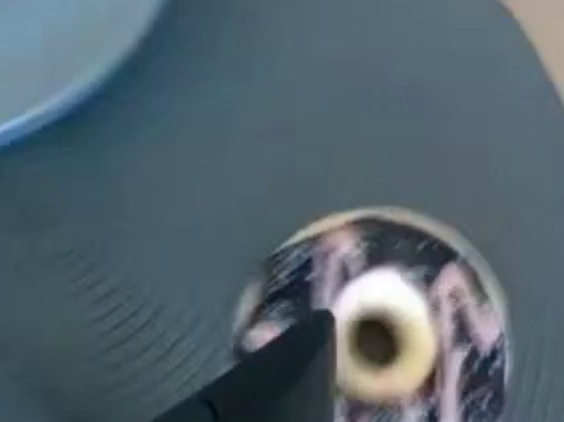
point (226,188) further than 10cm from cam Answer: Yep.
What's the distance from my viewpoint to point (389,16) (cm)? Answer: ~25.1cm.
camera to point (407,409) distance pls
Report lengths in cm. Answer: ~18.0cm.
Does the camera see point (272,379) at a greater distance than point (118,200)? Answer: Nope.
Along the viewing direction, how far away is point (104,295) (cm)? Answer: ~21.2cm.
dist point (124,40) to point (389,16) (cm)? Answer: ~9.7cm.
